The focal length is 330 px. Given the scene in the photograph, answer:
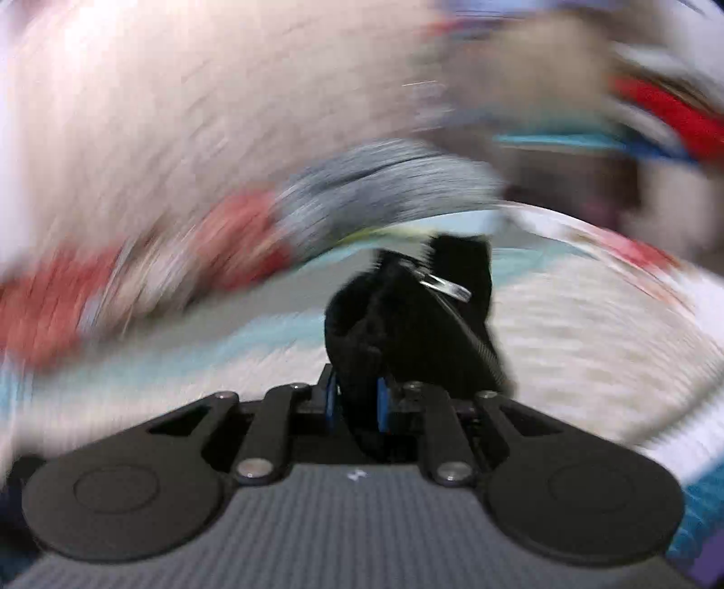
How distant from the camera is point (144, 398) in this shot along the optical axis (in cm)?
37.1

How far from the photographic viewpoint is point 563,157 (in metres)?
0.545

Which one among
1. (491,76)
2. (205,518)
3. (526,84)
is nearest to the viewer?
(205,518)

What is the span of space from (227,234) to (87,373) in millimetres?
444

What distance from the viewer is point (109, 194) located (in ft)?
3.894

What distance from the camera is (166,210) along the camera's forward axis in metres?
1.259

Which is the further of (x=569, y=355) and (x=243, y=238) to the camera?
(x=243, y=238)

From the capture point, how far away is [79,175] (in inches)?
44.34

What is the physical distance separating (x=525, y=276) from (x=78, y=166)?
70.00 inches

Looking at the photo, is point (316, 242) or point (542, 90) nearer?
point (542, 90)

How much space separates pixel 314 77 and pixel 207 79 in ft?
1.489

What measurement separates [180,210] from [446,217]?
1.132 metres

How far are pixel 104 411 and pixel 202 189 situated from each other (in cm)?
111.4

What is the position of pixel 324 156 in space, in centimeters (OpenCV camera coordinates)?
(-13.5, -54.9, 131.8)

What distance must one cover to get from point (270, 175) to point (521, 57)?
1.057m

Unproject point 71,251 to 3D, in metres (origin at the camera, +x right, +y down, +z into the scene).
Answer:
(-1.212, -0.164, 1.052)

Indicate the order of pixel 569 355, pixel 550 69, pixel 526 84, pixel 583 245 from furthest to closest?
pixel 526 84, pixel 550 69, pixel 583 245, pixel 569 355

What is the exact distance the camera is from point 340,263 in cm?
65.6

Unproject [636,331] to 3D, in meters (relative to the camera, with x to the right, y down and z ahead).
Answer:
(0.222, 0.033, 0.199)

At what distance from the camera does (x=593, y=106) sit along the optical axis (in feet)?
1.341

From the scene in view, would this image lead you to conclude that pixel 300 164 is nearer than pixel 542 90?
No

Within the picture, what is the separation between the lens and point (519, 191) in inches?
26.35

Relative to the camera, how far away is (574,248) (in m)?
0.366
